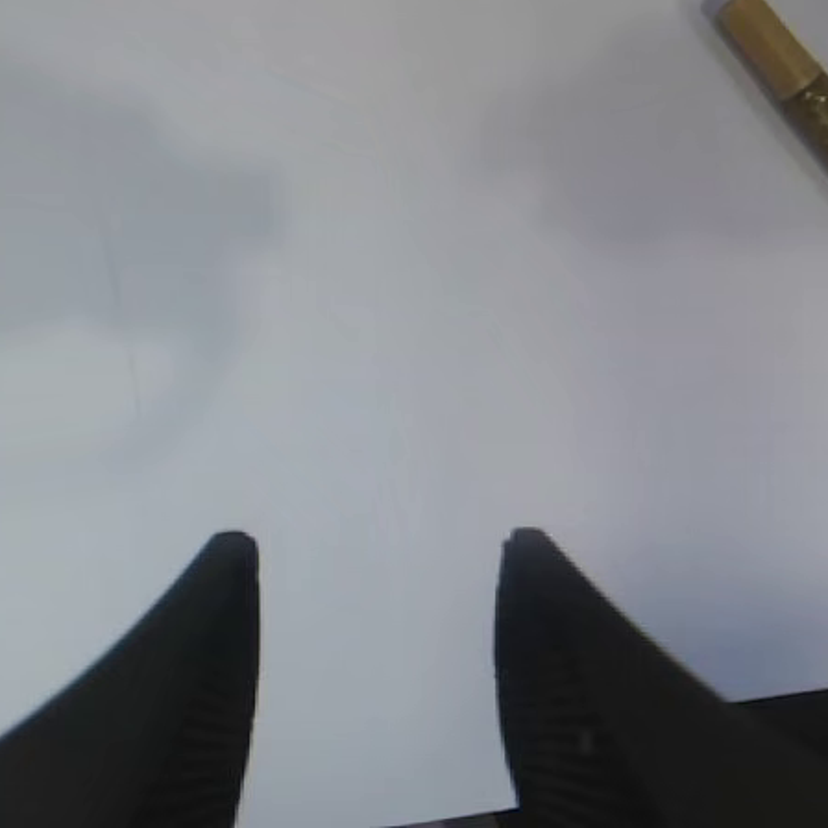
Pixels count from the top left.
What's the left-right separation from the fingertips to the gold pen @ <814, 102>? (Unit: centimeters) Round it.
Close to 12cm right.
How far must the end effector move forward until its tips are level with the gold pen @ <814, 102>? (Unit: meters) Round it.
0.16m in the pointing direction.
